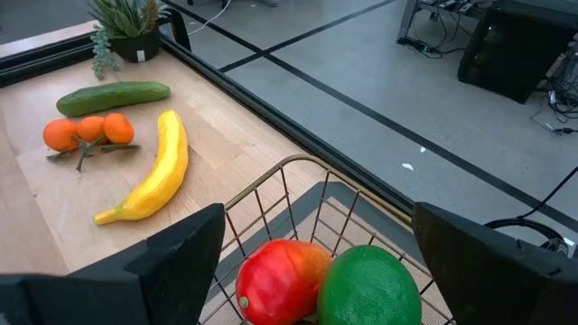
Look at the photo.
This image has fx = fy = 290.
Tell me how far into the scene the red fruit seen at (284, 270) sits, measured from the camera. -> The red fruit seen at (284, 270) sits about 20.4cm away.
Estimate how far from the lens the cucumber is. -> Looks like 44.7cm.
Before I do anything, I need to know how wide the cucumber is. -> Looks like 3.6cm.
